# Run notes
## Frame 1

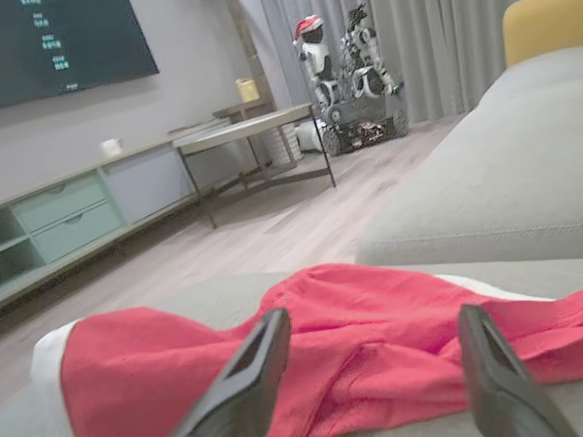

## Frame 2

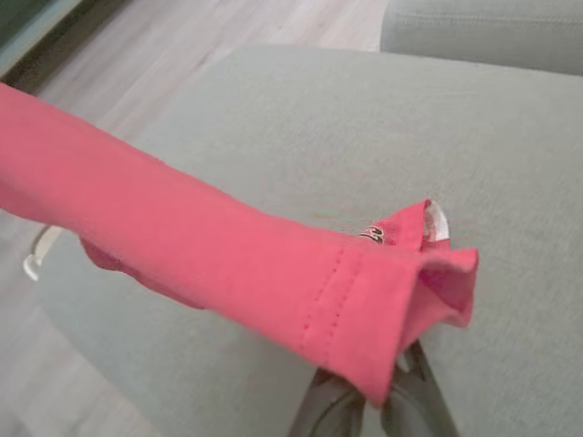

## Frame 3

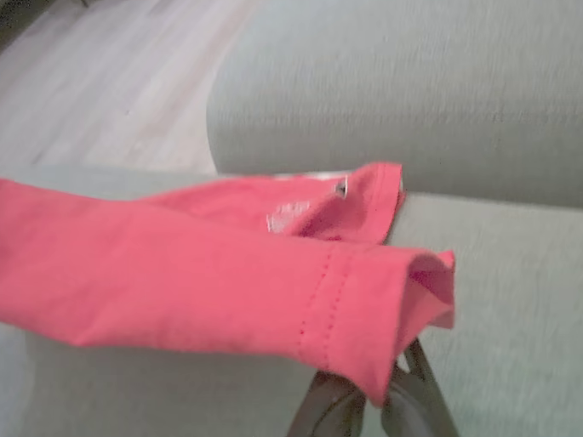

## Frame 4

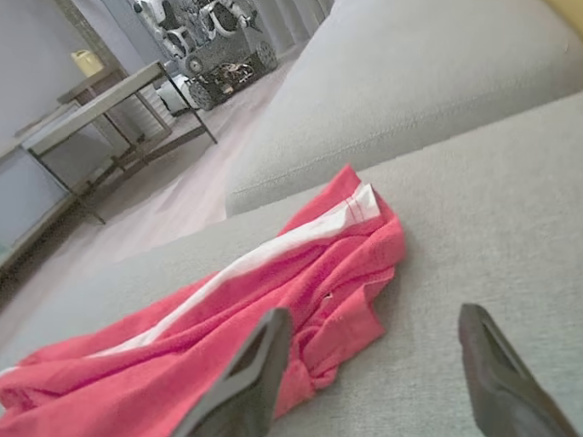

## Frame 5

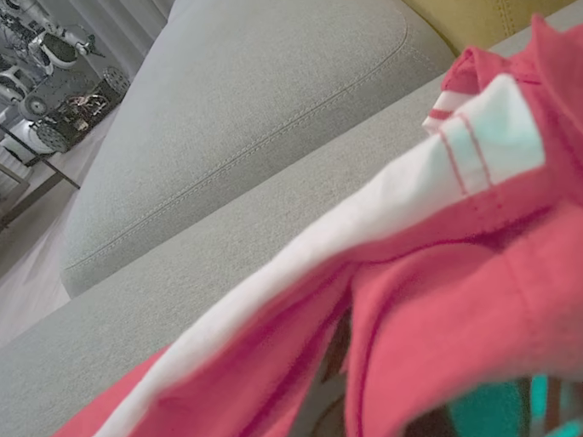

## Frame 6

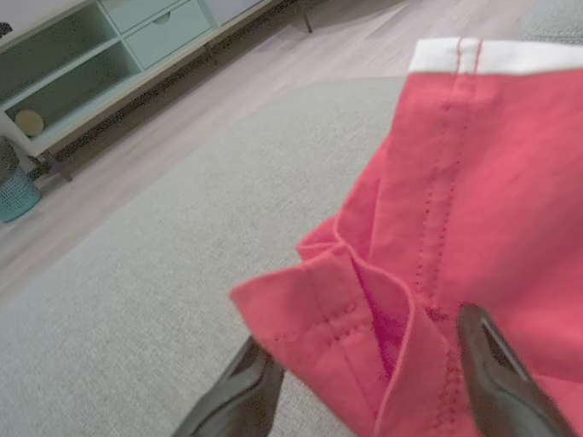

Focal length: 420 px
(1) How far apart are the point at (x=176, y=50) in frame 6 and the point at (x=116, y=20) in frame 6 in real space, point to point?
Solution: 259 millimeters
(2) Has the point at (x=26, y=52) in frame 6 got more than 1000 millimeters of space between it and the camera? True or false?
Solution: true
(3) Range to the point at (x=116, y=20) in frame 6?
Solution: 1942 millimeters
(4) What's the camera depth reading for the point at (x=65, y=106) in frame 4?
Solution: 2950 millimeters
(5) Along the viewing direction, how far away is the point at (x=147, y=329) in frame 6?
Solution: 250 millimeters
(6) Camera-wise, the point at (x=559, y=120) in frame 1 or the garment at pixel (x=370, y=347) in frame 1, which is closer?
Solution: the garment at pixel (x=370, y=347) in frame 1
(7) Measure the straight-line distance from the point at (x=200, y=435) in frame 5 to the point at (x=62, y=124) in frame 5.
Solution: 3362 millimeters
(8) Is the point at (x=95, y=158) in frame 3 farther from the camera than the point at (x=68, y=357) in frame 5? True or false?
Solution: true
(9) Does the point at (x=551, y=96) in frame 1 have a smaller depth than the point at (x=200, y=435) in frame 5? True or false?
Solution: false
